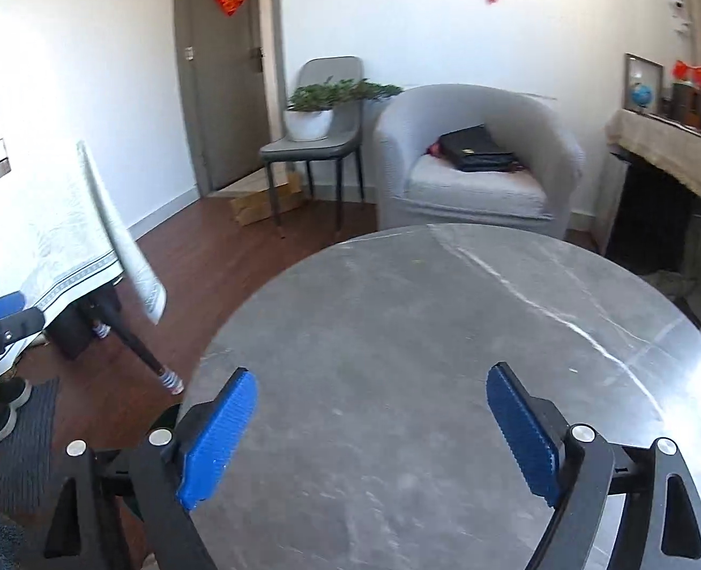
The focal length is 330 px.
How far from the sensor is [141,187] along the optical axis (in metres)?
1.736

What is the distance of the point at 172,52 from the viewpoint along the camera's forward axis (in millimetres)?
1563

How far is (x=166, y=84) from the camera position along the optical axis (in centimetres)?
164.5

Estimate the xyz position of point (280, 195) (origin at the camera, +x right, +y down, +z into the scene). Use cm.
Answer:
(-40.3, -50.1, 179.2)

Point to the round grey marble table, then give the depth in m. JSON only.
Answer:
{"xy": [452, 345], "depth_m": 0.242}

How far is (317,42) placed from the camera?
4.471 ft

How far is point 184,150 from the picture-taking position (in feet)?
6.506

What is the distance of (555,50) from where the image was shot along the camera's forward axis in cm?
99.3

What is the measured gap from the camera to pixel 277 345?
0.843 feet

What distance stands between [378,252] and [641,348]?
0.291 metres

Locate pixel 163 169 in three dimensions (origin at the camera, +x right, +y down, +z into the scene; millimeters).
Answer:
(-1276, -764, 1871)

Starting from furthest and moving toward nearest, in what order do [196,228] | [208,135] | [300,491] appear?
[208,135] > [196,228] > [300,491]

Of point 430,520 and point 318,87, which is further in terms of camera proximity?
point 318,87

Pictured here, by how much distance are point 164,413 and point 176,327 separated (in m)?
0.694

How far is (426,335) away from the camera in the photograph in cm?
25.3

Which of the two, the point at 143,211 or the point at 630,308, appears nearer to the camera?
the point at 630,308

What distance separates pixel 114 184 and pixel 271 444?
2.058m

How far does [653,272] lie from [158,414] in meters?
2.048
